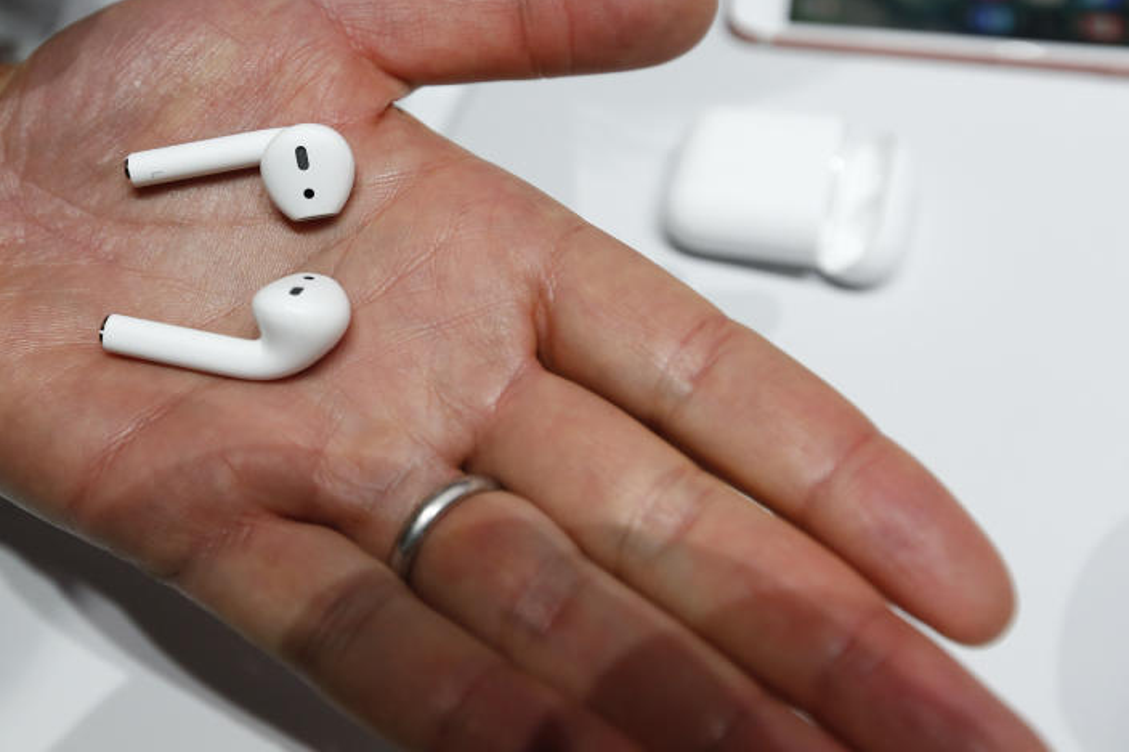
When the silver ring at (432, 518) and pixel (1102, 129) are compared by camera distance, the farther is pixel (1102, 129).
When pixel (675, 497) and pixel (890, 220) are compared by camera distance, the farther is pixel (890, 220).
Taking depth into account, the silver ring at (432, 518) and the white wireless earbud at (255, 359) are 3.9 cm apart.
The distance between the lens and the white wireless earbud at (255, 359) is 31.1 cm.
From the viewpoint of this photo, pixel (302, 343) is 30.5 cm away.
